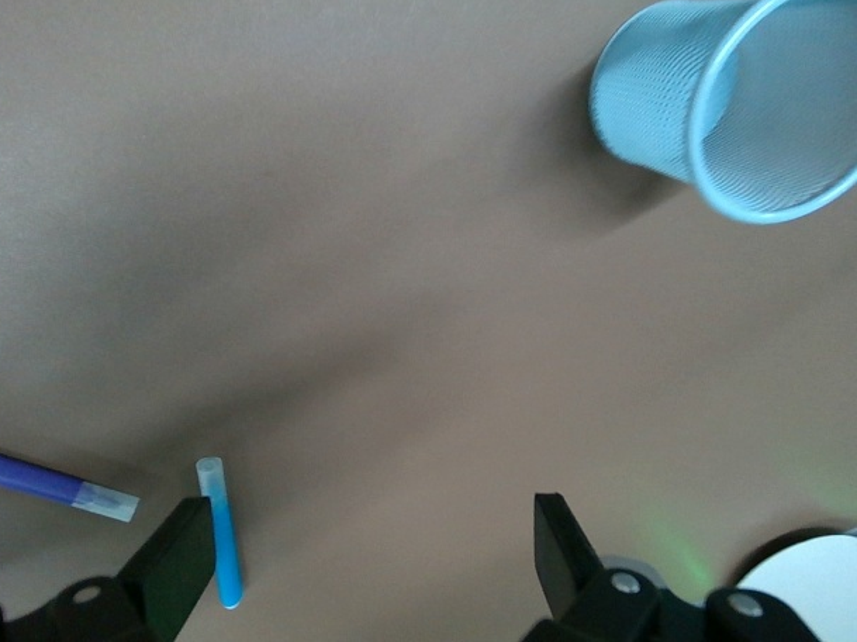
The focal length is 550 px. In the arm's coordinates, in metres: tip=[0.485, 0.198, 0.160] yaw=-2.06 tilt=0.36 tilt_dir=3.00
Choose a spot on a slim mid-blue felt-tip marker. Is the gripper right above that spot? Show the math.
Slim mid-blue felt-tip marker: pixel (211, 473)
Where the gripper would land: (350, 287)
Offset right in the image ≈ -0.095 m
Offset up in the image ≈ -0.121 m
Image right, in the arm's axes = (cos(yaw), sin(yaw)) = (cos(-2.06), sin(-2.06)) = (-0.470, -0.883)
Image up, in the arm's axes = (-sin(yaw), cos(yaw)) = (0.883, -0.470)
Move = offset right · image right + offset up · image up = -0.095 · (-0.470, -0.883) + (-0.121) · (0.883, -0.470) = (-0.062, 0.141) m
Goal = tip + move = (0.485, 0.198) + (-0.062, 0.141) = (0.423, 0.339) m
Length of the move = √((-0.062)² + 0.141²) = 0.154 m
Lined up (within 0.02 m)? 0.154 ≥ 0.02, so no
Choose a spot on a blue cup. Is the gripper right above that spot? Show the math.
Blue cup: pixel (726, 96)
Where the gripper would land: (350, 287)
Offset right in the image ≈ 0.196 m
Offset up in the image ≈ 0.101 m
Image right, in the arm's axes = (cos(yaw), sin(yaw)) = (cos(-2.06), sin(-2.06)) = (-0.470, -0.883)
Image up, in the arm's axes = (-sin(yaw), cos(yaw)) = (0.883, -0.470)
Move = offset right · image right + offset up · image up = 0.196 · (-0.470, -0.883) + 0.101 · (0.883, -0.470) = (-0.003, -0.221) m
Goal = tip + move = (0.485, 0.198) + (-0.003, -0.221) = (0.482, -0.023) m
Length of the move = √((-0.003)² + (-0.221)²) = 0.221 m
Lined up (within 0.02 m)? 0.221 ≥ 0.02, so no
